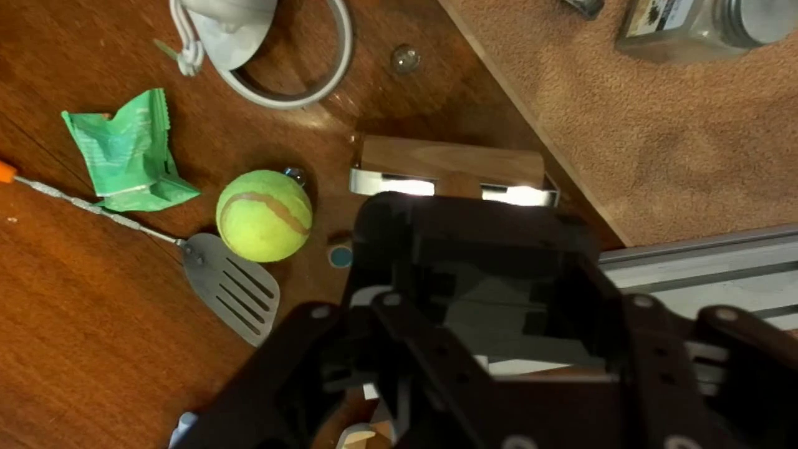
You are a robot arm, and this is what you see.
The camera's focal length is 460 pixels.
Operator: teleop here, will the tennis ball at (264, 212) fit between the pads at 10 centimetres open? Answer yes or no.
Robot: Yes.
Operator: What's farther from the viewpoint: the tennis ball at (264, 212) or the slotted spatula at (234, 284)?
Robot: slotted spatula
